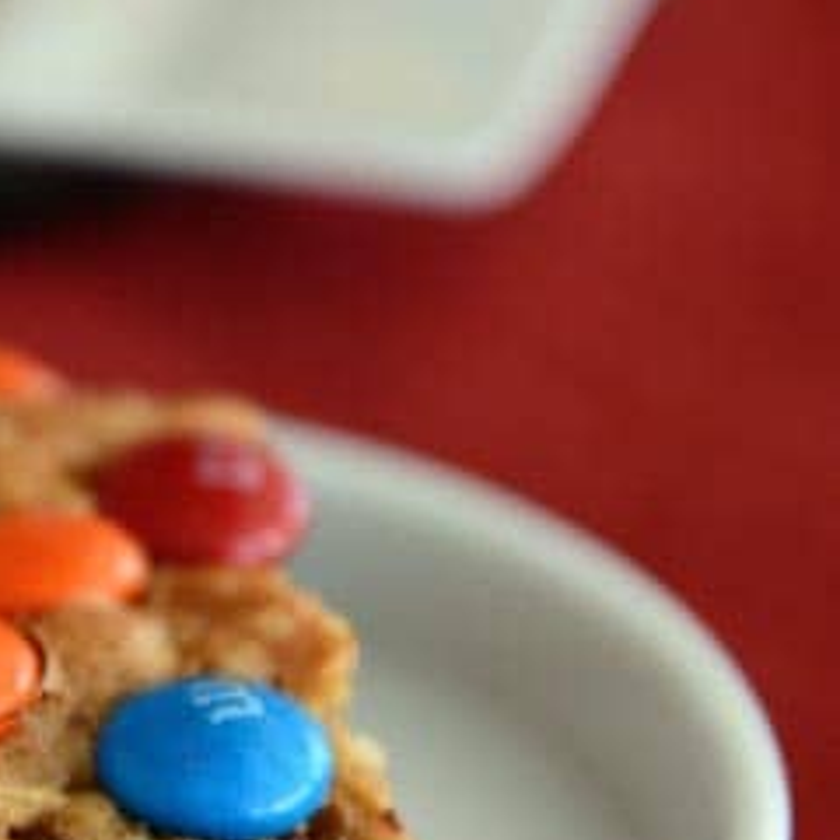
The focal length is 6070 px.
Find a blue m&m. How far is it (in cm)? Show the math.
Location: (215, 761)
Edges: (99, 747), (334, 771)
Span in the image = √((334 - 99)² + (771 - 747)²) = 236 px
True span ≈ 1.3 cm
Distance = focal length · true span / span in the image = 6070 · 1.3 / 236 = 33.4 cm
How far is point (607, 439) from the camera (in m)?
0.44
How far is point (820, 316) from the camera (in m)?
0.45
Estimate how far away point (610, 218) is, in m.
0.47
